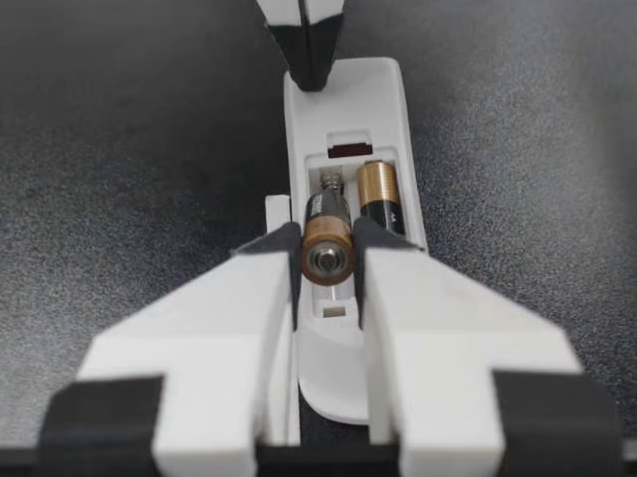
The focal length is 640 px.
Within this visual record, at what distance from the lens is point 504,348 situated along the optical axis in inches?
2.61

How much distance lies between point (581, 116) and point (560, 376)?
0.223 metres

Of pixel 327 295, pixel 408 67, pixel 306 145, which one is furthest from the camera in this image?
pixel 408 67

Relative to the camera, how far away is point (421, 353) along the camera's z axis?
0.216ft

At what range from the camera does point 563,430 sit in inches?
2.22

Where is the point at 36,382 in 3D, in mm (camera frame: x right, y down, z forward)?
(-95, 46, 216)

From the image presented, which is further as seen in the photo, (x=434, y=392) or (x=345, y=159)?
(x=345, y=159)

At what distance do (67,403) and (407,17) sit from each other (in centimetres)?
26.9

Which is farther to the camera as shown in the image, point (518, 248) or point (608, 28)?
point (608, 28)

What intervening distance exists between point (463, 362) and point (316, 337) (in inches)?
5.13

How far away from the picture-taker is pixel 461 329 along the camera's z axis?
0.069m

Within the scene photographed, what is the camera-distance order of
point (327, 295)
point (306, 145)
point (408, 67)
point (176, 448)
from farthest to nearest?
point (408, 67) → point (306, 145) → point (327, 295) → point (176, 448)

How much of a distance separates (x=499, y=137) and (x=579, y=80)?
0.047 m

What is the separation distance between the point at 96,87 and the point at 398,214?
0.155m

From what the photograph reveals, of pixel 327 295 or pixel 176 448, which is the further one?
pixel 327 295

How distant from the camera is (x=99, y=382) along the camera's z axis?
0.207ft

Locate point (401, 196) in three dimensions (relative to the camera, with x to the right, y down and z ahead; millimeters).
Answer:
(29, -18, 216)

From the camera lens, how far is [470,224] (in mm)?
236

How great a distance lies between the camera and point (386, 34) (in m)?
0.287

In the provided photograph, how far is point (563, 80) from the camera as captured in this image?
267mm

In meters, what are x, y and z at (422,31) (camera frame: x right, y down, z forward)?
(0.048, -0.098, 0.286)

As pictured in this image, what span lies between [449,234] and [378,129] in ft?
0.152

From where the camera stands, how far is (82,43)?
29.6 cm
